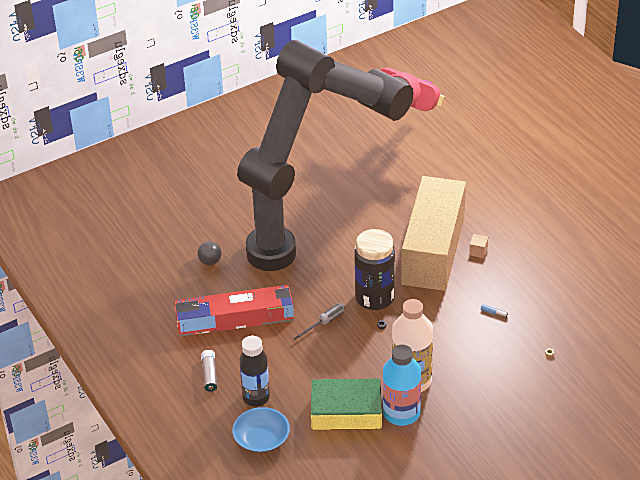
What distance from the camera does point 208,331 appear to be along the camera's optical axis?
2.730m

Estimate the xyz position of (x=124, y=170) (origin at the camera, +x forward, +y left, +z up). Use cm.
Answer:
(302.4, 34.4, 12.2)

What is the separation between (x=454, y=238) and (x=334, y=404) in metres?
0.397

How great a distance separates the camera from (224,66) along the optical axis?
10.271 feet

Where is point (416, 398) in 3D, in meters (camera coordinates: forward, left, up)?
(2.554, -0.144, -0.236)

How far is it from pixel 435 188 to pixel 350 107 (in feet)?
1.166

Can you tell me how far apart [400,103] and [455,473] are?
0.609m

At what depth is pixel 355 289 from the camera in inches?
108.49

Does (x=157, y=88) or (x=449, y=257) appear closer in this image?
(x=449, y=257)

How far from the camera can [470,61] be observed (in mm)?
3223

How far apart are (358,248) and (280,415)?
11.66 inches

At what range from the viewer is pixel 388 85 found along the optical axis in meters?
2.730

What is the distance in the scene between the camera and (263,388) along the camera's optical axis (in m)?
2.596

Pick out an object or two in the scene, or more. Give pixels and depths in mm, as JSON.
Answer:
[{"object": "sponge", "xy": [346, 403], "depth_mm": 2565}, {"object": "cube", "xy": [478, 246], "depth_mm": 2825}]

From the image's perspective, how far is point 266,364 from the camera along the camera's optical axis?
2573mm

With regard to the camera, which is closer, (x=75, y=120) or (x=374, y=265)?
(x=374, y=265)

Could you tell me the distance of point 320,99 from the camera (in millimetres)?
3153

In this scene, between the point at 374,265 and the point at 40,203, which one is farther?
the point at 40,203
